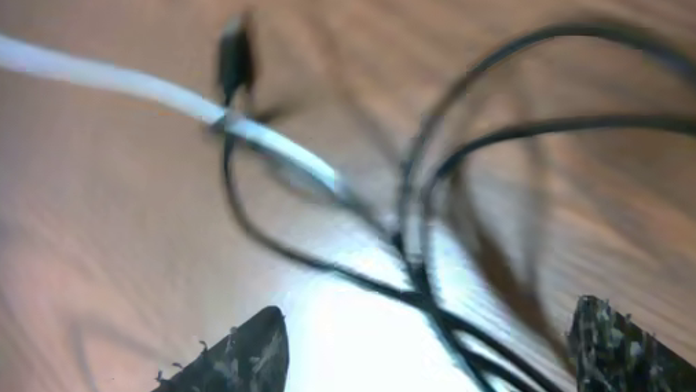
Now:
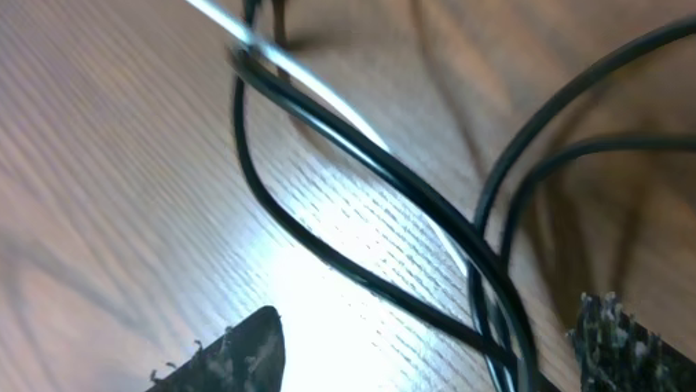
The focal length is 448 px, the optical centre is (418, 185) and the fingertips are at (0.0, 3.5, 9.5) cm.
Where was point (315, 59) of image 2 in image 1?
[280, 126]
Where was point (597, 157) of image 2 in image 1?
[485, 152]
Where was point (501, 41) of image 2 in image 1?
[403, 85]
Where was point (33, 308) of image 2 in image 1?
[95, 363]
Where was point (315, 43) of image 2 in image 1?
[278, 114]
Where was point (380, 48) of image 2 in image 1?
[323, 109]
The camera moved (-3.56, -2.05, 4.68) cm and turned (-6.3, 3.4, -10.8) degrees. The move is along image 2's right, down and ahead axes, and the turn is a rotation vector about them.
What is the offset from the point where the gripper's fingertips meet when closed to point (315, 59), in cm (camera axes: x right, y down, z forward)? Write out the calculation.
In image 1: (280, 126)
Lens distortion: small
Corrected for the turn = (280, 126) rotated by (6.3, -3.4, 10.8) degrees = (266, 45)
Shift in x = 266 - 315 = -49 px
Pixels from centre = 266 - 418 = -152 px
Depth = (focal length × move right - pixels from centre × move ahead) / shift = (448 × (-3.56) - (-152) × 4.68) / (-49) = (-1594.88 - (-711.36)) / (-49) = -883.52 / (-49) = 18.0 cm
Right of the camera = (x - centre x) × depth / focal length = (315 - 418) × 18.0 / 448 = -4.1 cm
Down from the camera = (y - centre y) × depth / focal length = (59 - 185) × 18.0 / 448 = -5.1 cm
From the fingertips = (right, down, depth) - fingertips = (-4.1, -5.1, 18.0) - (0.0, 3.5, 9.5) = (-4.1, -8.6, 8.5) cm
Between the fingers? no
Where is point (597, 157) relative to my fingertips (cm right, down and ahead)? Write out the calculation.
In image 1: (485, 152)
Lens distortion: small
Corrected for the turn = (485, 152) rotated by (6.3, -3.4, 10.8) degrees = (468, 113)
Shift in x = 468 - 597 = -129 px
Pixels from centre = 468 - 418 = 50 px
Depth = (focal length × move right - pixels from centre × move ahead) / shift = (448 × (-3.56) - 50 × 4.68) / (-129) = (-1594.88 - 234) / (-129) = -1828.88 / (-129) = 14.2 cm
Right of the camera = (x - centre x) × depth / focal length = (597 - 418) × 14.2 / 448 = 5.7 cm
Down from the camera = (y - centre y) × depth / focal length = (157 - 185) × 14.2 / 448 = -0.9 cm
From the fingertips = (right, down, depth) - fingertips = (5.7, -0.9, 14.2) - (0.0, 3.5, 9.5) = (5.7, -4.4, 4.7) cm
Between the fingers? no
